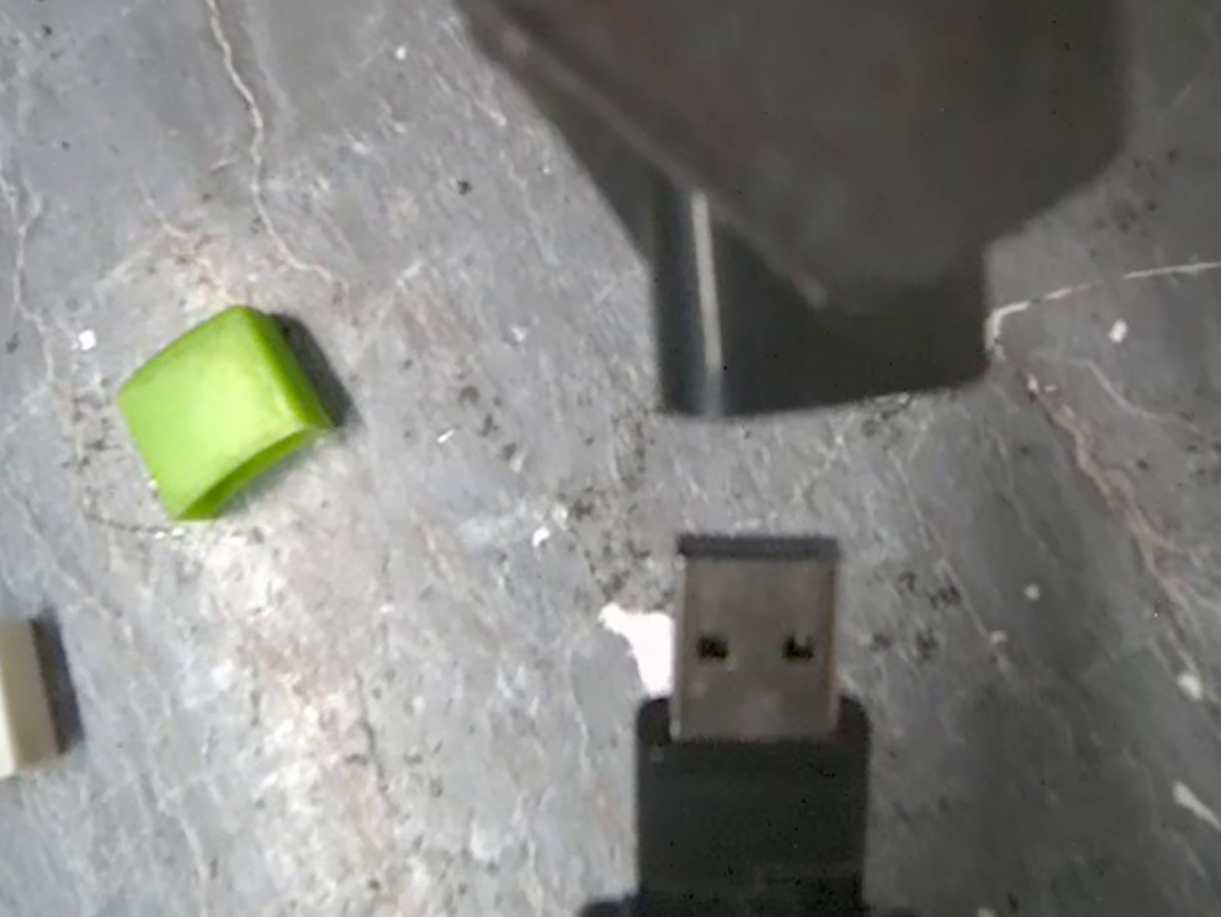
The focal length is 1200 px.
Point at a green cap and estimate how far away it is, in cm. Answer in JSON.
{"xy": [230, 410], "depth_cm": 13.8}
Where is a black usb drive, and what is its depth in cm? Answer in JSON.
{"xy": [753, 762], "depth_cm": 8.7}
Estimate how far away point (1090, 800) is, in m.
0.133
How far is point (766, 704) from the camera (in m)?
0.087
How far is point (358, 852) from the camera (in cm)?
13.8
